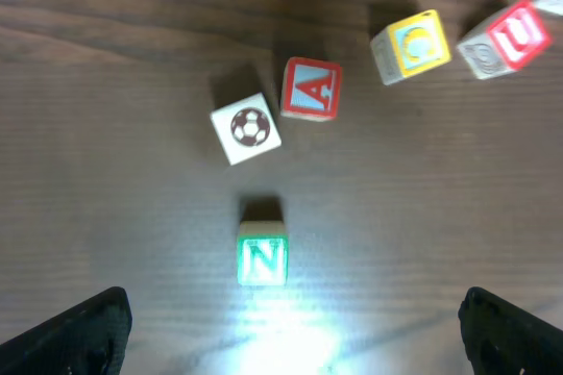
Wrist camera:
Prompt: How much reach is still needed along the approach axis to get level with the pale wooden cube located at x=242, y=120 in mm? Format: JSON
Response: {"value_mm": 110}

Prompt: how far do the fingers have to go forward to get to the red-bordered cube located at x=520, y=36
(Unit: mm) Format: JSON
Response: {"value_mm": 139}

Prompt: For this frame, decide whether the end effector is aligned with the red-faced cube located at x=314, y=77 to within 20 millimetres. Format: JSON
Response: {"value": false}

Prompt: Tell me whether the red-bordered cube located at x=520, y=36 is left or right of the end effector. Format: JSON
Response: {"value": "right"}

Prompt: How far to the side of the end effector does the pale wooden cube located at x=242, y=120 lie in mm? Format: JSON Use signs: + is right.
Response: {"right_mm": -26}

Prompt: What forward advance puts the fingertips level with the red-faced cube located at x=314, y=77 in mm? Format: JSON
Response: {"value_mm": 121}

